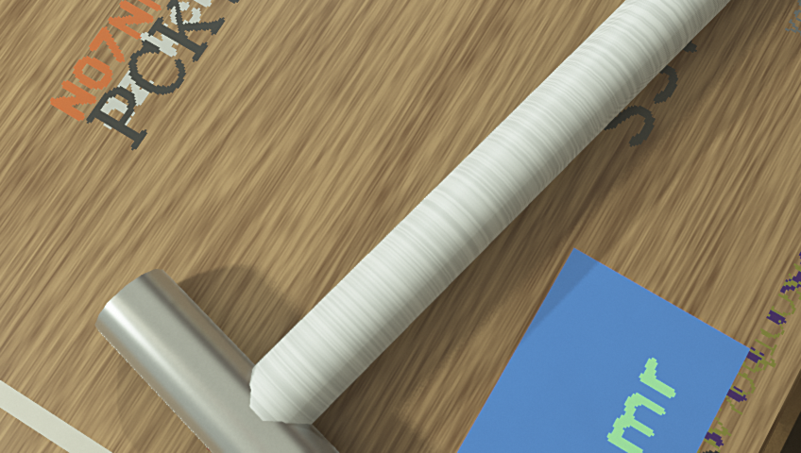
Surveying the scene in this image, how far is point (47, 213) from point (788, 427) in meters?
0.949

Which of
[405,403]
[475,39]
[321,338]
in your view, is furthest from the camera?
[475,39]

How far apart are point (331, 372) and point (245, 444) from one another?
32 millimetres

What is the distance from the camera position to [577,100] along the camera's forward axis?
28.0 cm

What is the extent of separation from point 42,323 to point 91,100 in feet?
0.254

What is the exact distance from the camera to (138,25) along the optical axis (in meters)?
0.314

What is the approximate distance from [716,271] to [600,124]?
6.3 centimetres

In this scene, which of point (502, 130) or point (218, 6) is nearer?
point (502, 130)

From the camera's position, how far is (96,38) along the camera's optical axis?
313 millimetres

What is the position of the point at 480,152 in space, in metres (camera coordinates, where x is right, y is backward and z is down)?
(0.025, -0.281, -0.023)

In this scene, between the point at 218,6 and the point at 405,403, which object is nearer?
the point at 405,403

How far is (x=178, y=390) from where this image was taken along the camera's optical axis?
26.2cm

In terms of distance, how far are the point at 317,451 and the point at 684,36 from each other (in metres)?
0.175

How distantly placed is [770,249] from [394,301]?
12.7 cm

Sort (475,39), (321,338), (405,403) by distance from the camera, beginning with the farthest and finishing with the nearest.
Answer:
(475,39), (405,403), (321,338)

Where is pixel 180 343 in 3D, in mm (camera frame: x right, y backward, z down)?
(-65, -264, 35)

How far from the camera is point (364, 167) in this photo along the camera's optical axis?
0.302 metres

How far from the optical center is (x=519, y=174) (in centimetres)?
27.6

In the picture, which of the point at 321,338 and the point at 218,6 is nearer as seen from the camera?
the point at 321,338

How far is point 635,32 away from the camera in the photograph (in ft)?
0.933

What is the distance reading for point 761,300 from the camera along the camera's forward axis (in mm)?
291

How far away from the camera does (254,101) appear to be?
307 millimetres

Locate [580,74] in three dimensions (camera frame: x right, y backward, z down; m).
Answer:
(0.057, -0.282, -0.048)
